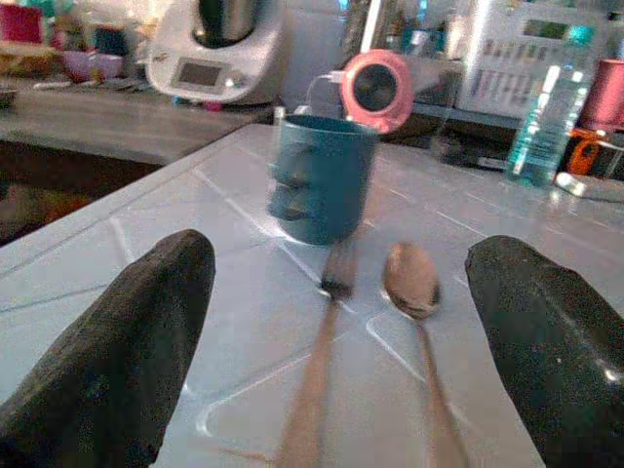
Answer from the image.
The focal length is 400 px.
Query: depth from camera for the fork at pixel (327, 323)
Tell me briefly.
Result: Looks like 21 cm.
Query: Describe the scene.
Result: A fork and a spoon lie side by side on a pale table, with a teal cup behind them. Farther back are a round pink object, a clear bottle and a white appliance on a counter. Two dark gripper fingers show at the left and right edges.
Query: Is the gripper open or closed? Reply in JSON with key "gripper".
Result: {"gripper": "open"}
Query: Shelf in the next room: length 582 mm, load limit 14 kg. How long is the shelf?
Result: 582 mm
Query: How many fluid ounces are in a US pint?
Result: 16 fluid ounces
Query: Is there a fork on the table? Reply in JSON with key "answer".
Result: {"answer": "yes"}
